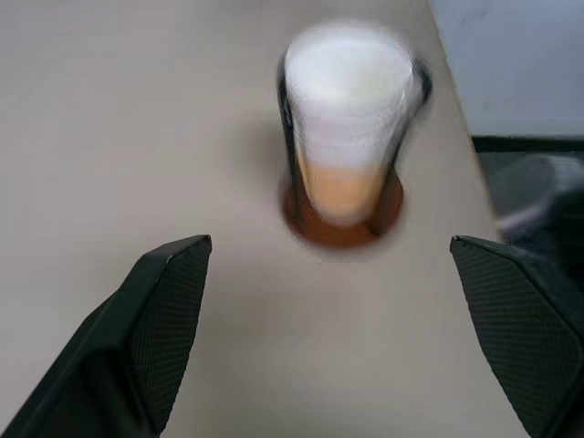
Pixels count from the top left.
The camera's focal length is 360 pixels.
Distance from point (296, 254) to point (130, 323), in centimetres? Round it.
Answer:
23 centimeters
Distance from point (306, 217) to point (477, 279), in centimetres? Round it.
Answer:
21 centimeters
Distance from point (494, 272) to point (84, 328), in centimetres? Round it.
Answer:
9 centimeters
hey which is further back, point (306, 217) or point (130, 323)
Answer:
point (306, 217)
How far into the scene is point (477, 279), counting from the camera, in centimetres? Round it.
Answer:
9 centimeters
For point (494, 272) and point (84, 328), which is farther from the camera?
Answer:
point (494, 272)
